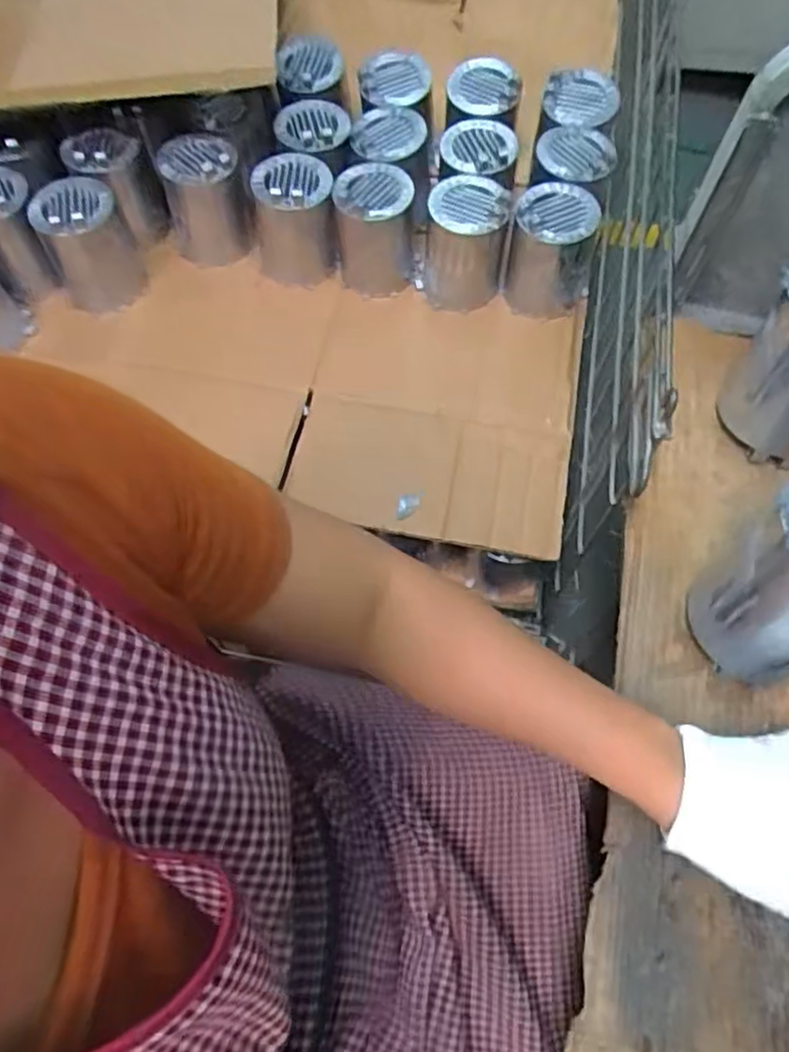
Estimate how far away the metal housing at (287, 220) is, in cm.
80.3
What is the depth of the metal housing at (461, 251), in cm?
78.0
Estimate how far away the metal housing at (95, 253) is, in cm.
76.9
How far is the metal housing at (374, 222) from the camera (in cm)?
79.7
